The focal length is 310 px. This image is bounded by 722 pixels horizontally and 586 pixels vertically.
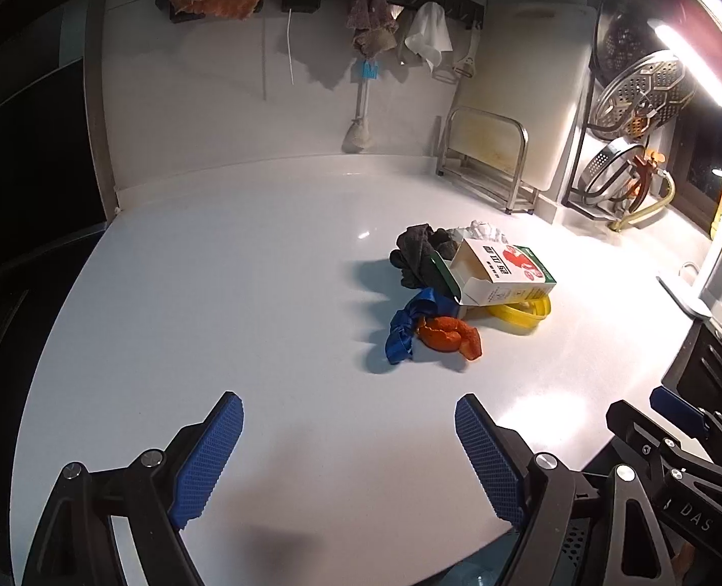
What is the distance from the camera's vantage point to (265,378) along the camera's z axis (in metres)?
0.19

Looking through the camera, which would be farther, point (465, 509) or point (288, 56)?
point (288, 56)

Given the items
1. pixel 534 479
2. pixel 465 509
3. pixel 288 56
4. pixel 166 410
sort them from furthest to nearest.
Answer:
1. pixel 288 56
2. pixel 166 410
3. pixel 465 509
4. pixel 534 479

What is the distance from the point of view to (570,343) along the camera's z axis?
0.801 feet

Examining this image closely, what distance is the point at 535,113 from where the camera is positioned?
15.74 inches

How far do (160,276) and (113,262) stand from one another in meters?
0.10

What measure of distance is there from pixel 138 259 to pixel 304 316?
0.23 meters

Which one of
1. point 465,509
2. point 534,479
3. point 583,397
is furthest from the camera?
point 583,397

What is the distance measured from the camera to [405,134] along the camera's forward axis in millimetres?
587

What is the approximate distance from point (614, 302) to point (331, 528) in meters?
0.42

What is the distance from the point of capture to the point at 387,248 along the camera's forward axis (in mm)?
345

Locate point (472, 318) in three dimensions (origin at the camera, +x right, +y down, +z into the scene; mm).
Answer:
(98, 22, 260)

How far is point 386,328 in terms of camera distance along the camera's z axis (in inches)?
9.48

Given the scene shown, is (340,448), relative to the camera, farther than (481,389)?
No

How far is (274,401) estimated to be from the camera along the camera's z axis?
0.18 meters

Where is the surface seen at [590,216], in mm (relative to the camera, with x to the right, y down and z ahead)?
(421, -147, 442)

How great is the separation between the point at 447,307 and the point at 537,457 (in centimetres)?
16.3

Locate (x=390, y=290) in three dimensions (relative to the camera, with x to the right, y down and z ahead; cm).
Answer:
(2.7, -0.2, 28.1)

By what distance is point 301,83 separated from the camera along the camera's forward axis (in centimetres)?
45.3

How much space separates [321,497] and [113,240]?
43.3 cm

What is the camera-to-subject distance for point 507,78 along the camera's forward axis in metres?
0.43

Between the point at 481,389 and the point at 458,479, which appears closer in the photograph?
the point at 458,479

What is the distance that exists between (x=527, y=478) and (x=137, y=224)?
0.53 metres
